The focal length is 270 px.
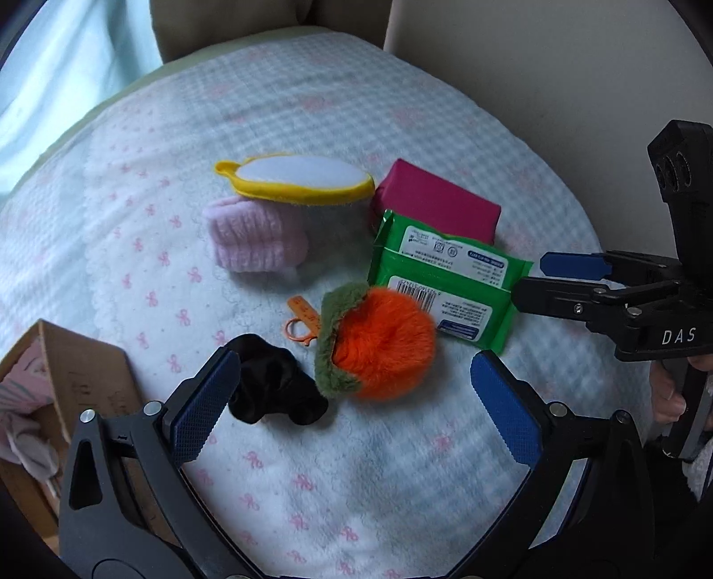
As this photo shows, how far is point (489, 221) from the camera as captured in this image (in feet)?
0.65

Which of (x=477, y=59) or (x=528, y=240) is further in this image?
(x=477, y=59)

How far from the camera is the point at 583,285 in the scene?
98mm

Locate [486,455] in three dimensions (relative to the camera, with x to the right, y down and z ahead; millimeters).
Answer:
(102, 145, 164)

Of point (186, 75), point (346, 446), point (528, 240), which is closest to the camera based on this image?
point (346, 446)

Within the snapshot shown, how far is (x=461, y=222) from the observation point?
0.638 feet

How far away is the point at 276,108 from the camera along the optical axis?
0.920ft

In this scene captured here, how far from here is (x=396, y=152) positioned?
0.874 feet

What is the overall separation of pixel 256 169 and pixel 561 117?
1.658ft

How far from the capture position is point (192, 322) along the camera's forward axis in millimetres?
186

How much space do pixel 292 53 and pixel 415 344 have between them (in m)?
0.48

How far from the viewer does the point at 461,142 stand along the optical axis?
0.941 feet

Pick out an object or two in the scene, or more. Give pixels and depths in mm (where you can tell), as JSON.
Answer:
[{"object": "cardboard box", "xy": [67, 383]}, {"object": "checked blanket", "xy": [313, 467], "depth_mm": 156}, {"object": "black scrunchie", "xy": [271, 378], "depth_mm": 143}, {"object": "green fuzzy collar", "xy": [327, 356], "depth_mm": 141}, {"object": "magenta pouch", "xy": [436, 200], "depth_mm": 199}, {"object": "orange tag", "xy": [305, 318], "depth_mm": 196}]

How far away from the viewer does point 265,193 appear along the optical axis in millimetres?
155

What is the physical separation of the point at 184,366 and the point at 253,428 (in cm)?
7.1

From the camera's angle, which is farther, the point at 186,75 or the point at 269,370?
the point at 186,75

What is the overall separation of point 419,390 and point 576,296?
12.7 centimetres

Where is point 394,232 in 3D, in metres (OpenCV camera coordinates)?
(0.025, -0.027, 0.181)
